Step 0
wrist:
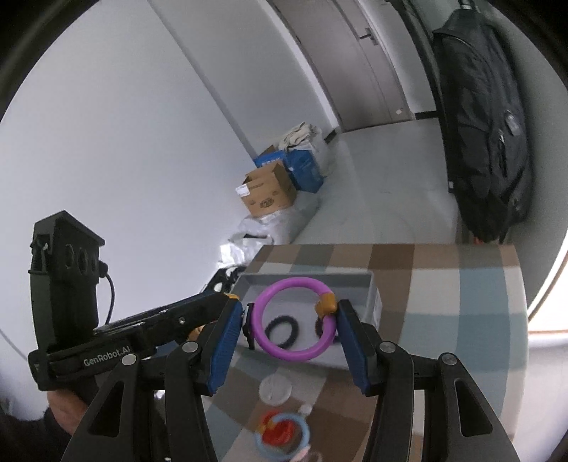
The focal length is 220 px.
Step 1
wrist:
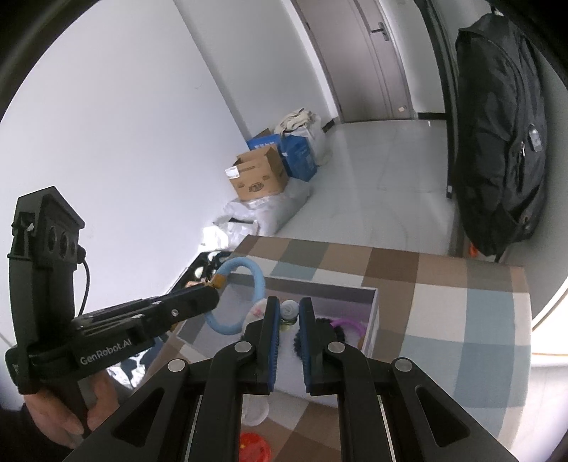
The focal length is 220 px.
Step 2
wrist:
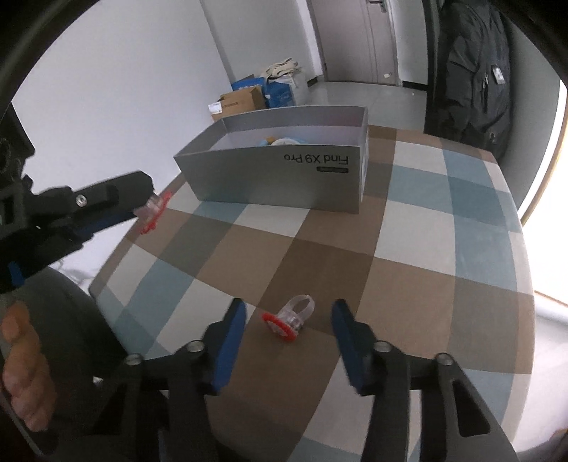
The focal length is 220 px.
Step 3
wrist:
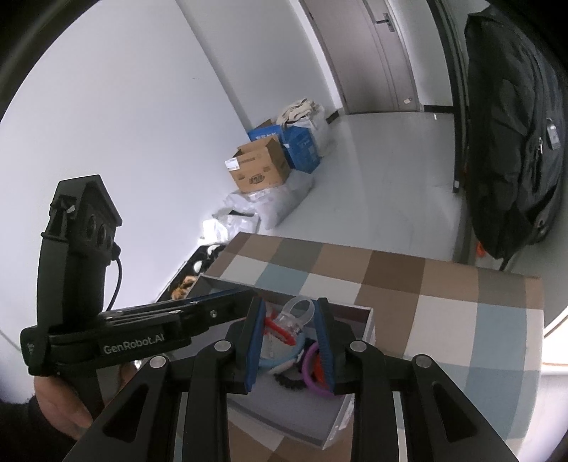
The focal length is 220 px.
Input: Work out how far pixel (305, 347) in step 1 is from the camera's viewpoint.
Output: 81 mm
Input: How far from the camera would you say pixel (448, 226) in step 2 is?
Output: 145 mm
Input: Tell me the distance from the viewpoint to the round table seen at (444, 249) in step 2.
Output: 135 mm
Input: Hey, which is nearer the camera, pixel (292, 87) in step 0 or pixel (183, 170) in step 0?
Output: Pixel (183, 170) in step 0
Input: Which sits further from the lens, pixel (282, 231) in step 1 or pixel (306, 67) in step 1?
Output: Pixel (306, 67) in step 1
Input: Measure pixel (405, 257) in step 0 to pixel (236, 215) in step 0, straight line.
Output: 1116 mm
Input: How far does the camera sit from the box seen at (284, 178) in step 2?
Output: 169 mm
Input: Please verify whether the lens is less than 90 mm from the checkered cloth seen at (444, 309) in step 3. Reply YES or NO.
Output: NO
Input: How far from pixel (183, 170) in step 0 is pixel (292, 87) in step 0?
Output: 1420 mm
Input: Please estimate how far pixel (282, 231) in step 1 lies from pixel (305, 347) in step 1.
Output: 1031 mm
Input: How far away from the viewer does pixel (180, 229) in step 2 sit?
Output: 212 mm
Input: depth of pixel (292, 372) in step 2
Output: 112 mm
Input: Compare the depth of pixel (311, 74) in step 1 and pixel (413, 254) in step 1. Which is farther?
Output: Pixel (311, 74) in step 1
